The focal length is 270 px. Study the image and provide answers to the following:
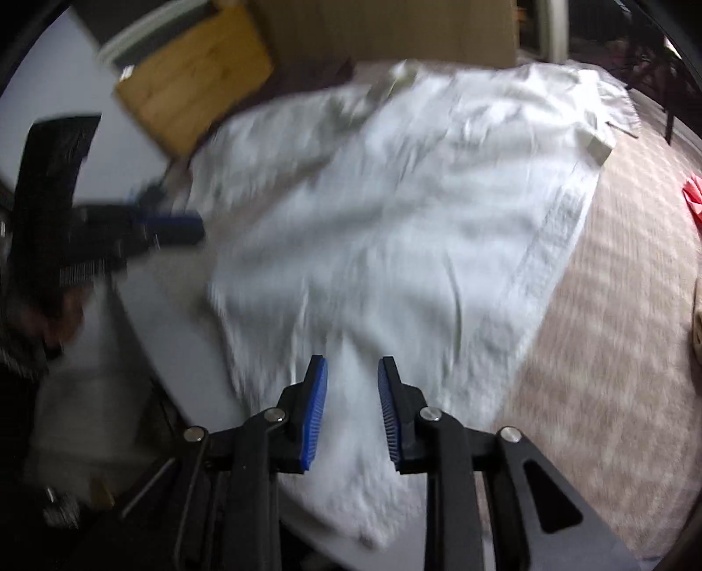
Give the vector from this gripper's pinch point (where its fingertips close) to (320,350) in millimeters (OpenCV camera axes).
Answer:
(-21, 1, 44)

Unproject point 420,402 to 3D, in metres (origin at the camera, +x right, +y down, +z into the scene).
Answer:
(0.024, 0.037, 0.085)

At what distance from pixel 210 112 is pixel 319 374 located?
2.259 ft

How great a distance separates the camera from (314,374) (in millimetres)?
101

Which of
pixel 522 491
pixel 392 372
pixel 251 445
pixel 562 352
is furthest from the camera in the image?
pixel 562 352

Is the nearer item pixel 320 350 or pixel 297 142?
pixel 320 350

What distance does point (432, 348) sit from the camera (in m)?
0.155

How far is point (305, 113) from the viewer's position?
1.037 ft

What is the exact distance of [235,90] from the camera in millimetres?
499

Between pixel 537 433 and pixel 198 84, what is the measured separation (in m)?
0.815

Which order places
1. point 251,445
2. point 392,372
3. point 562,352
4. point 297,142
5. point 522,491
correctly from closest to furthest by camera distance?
point 522,491
point 251,445
point 392,372
point 562,352
point 297,142

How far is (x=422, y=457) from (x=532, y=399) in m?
0.111

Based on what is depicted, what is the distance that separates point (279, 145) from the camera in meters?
0.310

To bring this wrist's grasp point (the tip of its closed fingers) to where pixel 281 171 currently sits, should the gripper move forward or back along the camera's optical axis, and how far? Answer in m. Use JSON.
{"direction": "forward", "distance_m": 0.179}

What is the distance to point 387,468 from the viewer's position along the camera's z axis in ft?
0.429

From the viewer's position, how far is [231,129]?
1.060ft

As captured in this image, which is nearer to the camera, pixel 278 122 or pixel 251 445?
pixel 251 445

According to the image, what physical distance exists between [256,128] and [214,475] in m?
0.403

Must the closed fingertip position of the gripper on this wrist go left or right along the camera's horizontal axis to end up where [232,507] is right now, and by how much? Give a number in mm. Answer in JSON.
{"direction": "left", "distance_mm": 27}

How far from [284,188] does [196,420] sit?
255mm

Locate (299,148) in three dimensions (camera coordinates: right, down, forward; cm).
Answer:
(-6.8, -18.8, 31.3)

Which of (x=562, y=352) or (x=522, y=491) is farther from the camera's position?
(x=562, y=352)

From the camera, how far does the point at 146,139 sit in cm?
40.5

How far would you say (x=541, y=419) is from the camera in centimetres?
11.9

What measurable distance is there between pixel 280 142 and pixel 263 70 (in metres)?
0.473

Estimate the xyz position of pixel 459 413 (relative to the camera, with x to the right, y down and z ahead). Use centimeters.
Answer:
(6.0, 6.7, 13.1)

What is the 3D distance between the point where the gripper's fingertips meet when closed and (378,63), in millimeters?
582
